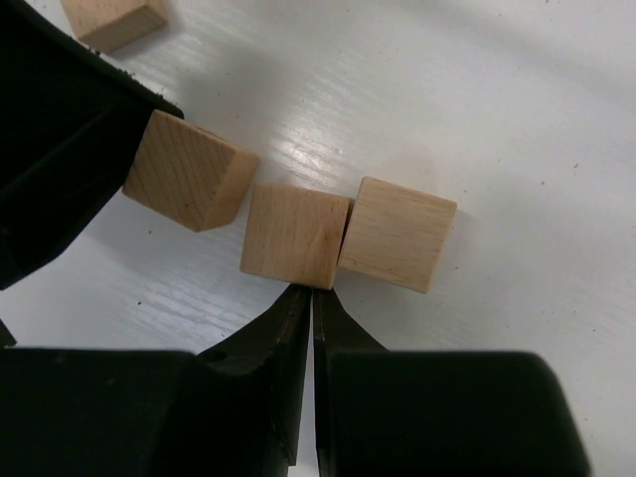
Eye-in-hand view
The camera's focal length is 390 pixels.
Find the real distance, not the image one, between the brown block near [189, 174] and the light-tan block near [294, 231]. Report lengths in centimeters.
4 cm.
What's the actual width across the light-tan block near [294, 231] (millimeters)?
30 mm.
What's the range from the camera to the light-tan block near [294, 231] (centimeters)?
12 cm.
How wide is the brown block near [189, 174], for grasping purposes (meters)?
0.04 m.
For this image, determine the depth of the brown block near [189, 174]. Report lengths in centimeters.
12 cm.
